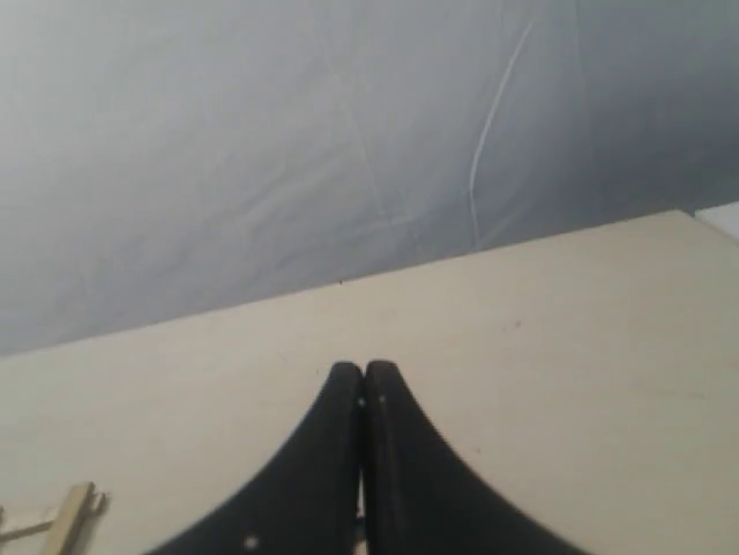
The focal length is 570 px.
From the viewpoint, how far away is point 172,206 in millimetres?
821

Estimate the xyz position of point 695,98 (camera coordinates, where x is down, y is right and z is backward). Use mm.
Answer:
(-207, 435, -763)

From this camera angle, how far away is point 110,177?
2.634 ft

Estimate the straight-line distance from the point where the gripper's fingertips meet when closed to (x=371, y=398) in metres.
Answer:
0.024

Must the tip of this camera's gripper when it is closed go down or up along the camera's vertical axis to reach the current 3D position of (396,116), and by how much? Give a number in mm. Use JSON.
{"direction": "up", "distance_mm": 220}

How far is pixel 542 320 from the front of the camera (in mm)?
548

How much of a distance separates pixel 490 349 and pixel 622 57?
463 mm

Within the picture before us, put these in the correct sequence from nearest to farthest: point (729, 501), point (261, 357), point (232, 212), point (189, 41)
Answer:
point (729, 501)
point (261, 357)
point (189, 41)
point (232, 212)

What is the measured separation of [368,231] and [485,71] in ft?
0.891

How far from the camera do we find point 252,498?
69mm

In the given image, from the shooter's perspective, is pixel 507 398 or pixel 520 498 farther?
pixel 507 398

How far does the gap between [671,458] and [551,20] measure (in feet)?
1.826

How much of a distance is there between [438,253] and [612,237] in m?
0.254

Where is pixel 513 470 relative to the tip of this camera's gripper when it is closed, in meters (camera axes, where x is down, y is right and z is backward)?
(0.116, 0.100, -0.274)

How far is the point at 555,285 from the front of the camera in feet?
1.972

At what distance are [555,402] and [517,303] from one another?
0.513 ft

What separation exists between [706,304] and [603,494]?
0.793ft

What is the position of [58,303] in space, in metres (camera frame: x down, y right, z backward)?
(0.073, -0.470, -0.871)

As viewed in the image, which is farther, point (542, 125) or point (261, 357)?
point (542, 125)

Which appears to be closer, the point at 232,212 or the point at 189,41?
the point at 189,41

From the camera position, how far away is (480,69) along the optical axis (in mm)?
749

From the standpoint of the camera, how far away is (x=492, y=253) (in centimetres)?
70.3

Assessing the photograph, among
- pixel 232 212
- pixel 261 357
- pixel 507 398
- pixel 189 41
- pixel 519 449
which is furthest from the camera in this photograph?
pixel 232 212

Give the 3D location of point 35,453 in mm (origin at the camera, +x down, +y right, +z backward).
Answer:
(184, -308, -532)

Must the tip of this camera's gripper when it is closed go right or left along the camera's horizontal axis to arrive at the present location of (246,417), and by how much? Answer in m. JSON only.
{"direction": "left", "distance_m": 0.109}

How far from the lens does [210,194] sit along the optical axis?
816mm

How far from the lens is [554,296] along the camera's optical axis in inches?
22.87
